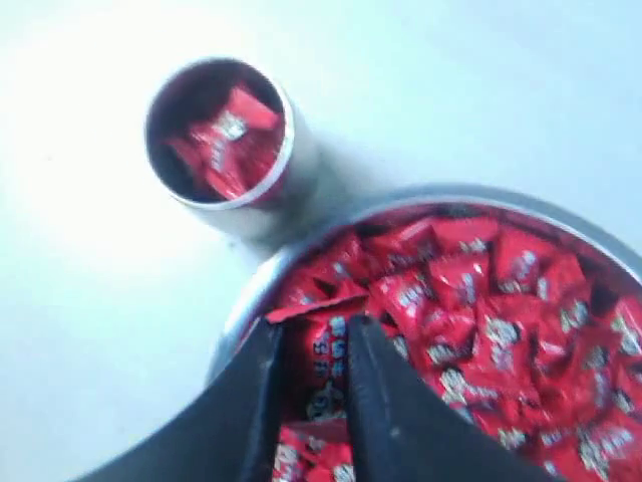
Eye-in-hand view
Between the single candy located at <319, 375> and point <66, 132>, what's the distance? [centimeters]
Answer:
I get 26.9 cm.
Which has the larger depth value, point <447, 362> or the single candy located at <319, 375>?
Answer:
Point <447, 362> is further away.
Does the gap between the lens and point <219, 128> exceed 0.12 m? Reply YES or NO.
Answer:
YES
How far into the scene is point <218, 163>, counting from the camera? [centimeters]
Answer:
Maybe 21.6 cm.
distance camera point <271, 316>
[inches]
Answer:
I'd estimate 4.4 in.
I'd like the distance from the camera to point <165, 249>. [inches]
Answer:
It's roughly 11.2 in from the lens.
